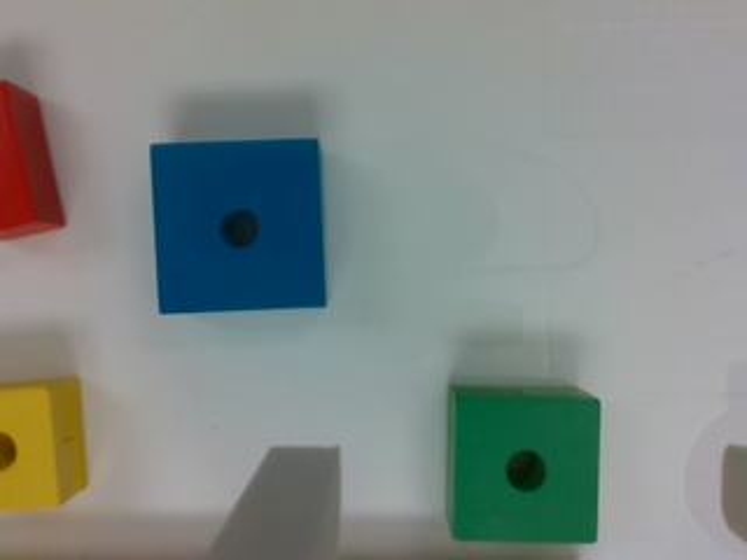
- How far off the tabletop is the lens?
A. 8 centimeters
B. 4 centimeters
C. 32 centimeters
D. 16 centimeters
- C
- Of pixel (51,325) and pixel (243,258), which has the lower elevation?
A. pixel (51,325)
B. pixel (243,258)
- A
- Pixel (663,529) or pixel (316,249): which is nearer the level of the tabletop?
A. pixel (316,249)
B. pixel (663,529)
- B
